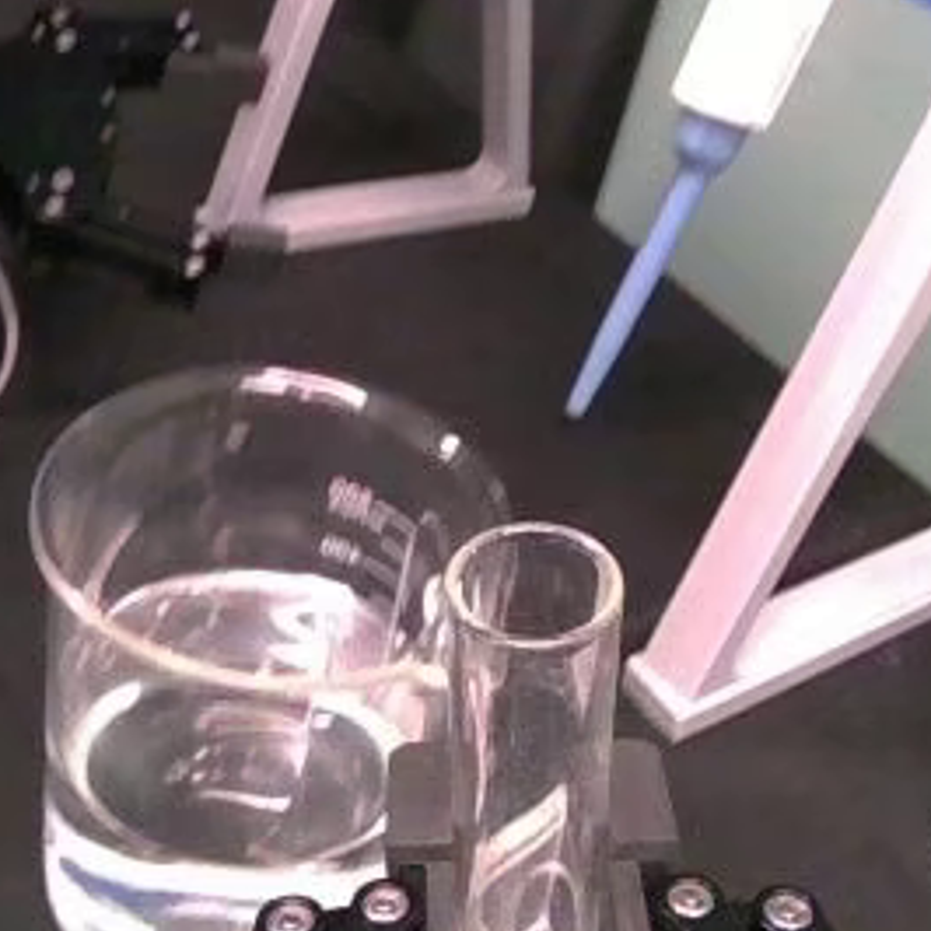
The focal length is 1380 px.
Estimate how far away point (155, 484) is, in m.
0.309
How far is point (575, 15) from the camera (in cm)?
102.7
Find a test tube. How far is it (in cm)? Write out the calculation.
Position in the image: (530, 841)
Endpoints: (456, 794), (607, 794)
Apparent span = 607 - 456 = 151 px
True span ≈ 1.5 cm
Distance = focal length × true span / apparent span = 1380 × 1.5 / 151 = 13.7 cm
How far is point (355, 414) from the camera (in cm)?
30.9
